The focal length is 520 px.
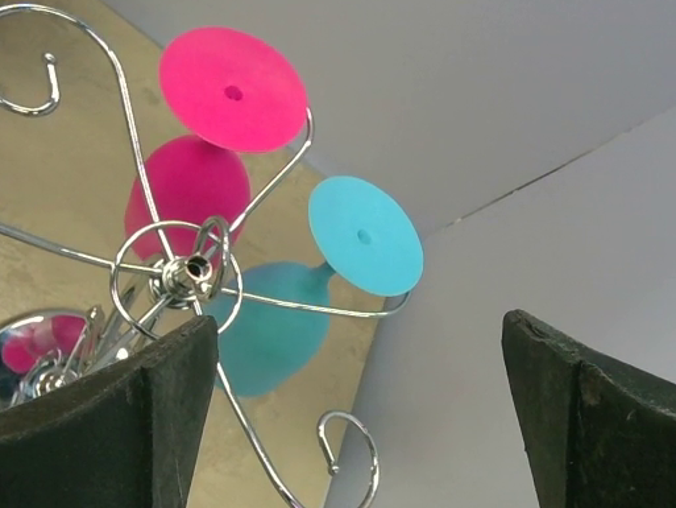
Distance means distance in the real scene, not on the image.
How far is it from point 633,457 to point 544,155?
0.630 metres

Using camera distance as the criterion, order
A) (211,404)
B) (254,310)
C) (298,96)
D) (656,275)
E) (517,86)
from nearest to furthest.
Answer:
(298,96) → (254,310) → (656,275) → (211,404) → (517,86)

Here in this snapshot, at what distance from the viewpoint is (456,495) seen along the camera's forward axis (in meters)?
0.481

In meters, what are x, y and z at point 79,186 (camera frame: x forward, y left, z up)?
(0.541, 0.266, 0.069)

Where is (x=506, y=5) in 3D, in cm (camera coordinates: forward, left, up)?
(52.3, -17.3, 25.3)

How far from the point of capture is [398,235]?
0.297m

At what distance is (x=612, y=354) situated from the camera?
437 millimetres

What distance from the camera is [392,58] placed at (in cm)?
60.6

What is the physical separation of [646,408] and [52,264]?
531 millimetres

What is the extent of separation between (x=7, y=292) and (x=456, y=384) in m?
0.454

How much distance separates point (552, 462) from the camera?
0.353ft

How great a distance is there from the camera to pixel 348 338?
2.237 ft

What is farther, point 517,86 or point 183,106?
point 517,86

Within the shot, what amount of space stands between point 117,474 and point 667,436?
0.286 feet

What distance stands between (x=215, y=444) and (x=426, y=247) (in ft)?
1.417

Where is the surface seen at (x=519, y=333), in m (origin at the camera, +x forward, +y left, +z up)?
(0.129, -0.046, -0.020)

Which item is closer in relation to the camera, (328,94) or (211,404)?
(211,404)

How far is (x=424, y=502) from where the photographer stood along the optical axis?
0.506 metres

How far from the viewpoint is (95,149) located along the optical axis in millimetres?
566

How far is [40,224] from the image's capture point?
506 mm

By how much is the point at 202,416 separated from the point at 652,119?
0.611 metres

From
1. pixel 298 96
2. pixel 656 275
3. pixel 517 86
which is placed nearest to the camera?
pixel 298 96

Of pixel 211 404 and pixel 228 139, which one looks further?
pixel 211 404
